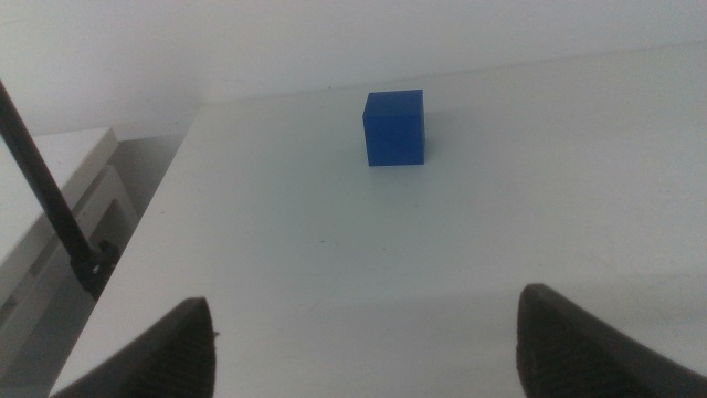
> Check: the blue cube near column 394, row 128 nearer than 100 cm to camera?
Yes
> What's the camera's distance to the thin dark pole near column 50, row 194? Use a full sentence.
From the lens, the thin dark pole near column 50, row 194 is about 41.3 cm away.
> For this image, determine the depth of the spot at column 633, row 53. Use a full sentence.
The camera sees the spot at column 633, row 53 at a depth of 57.8 cm.
